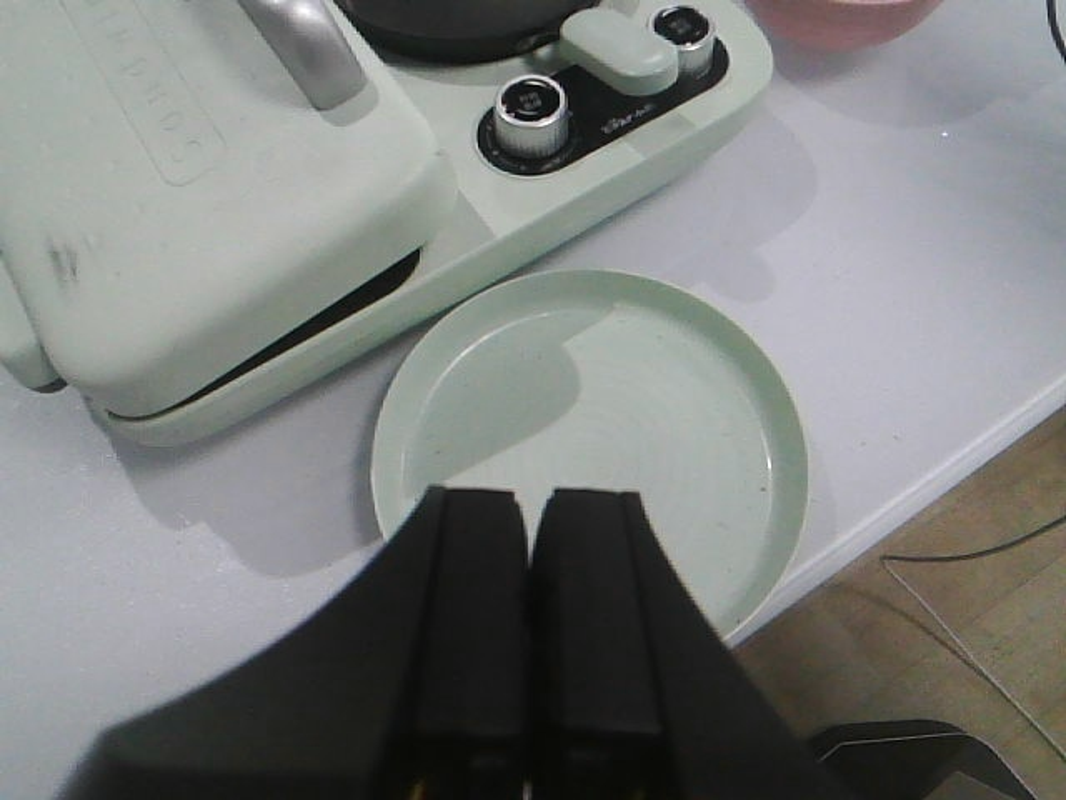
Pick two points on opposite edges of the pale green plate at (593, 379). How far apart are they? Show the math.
Real span ≈ 18.1 cm
Opposite edges: (400, 371), (805, 492)
Span in the image = √((805 − 400)² + (492 − 371)²) = 423 px
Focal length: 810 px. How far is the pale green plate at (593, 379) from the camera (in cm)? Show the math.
Depth = focal length × real span ÷ span in the image = 810 × 18.1 ÷ 423 = 34.7 cm
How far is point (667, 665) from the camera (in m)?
0.077
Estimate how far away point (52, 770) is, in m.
0.314
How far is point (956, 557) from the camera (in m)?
1.104
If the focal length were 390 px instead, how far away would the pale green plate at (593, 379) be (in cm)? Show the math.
Depth = focal length × real span ÷ span in the image = 390 × 18.1 ÷ 423 = 16.7 cm
